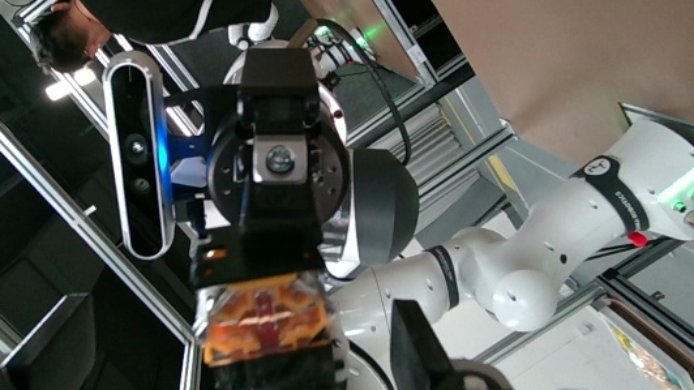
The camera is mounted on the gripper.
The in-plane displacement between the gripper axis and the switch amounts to 0.5 cm right and 2.2 cm down.
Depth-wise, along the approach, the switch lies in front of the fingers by 3.1 cm.
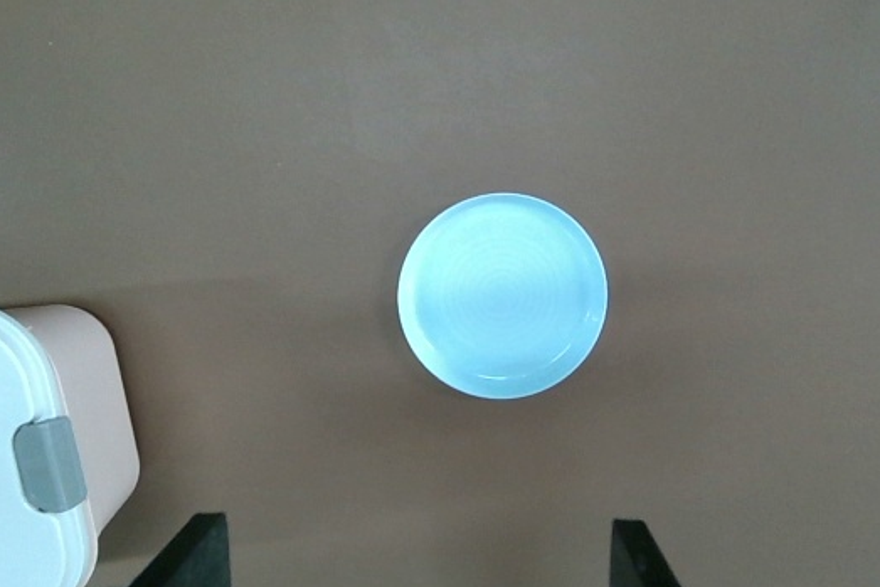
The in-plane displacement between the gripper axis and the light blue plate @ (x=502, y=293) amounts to 4.5 cm right and 1.4 cm up.
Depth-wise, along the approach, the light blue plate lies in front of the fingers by 42.6 cm.
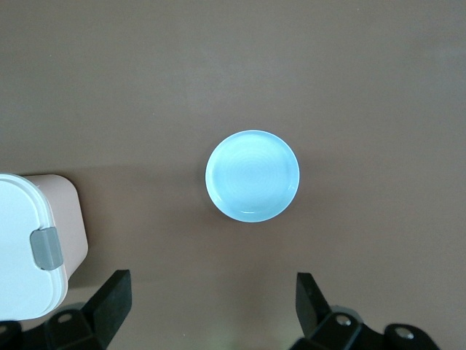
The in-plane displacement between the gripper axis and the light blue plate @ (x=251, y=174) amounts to 4.8 cm right and 1.6 cm up.
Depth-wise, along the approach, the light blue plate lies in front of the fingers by 40.4 cm.
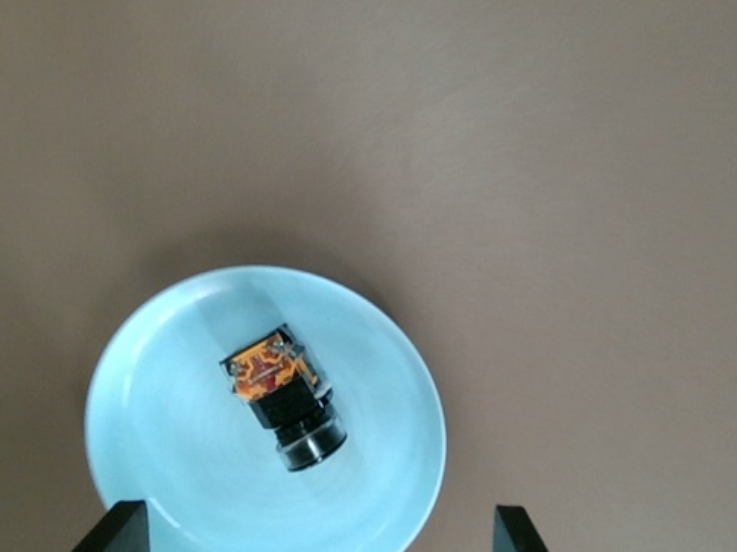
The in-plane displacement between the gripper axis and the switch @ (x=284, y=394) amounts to 2.6 cm left and 0.5 cm up.
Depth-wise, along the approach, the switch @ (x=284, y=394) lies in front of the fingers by 11.2 cm.
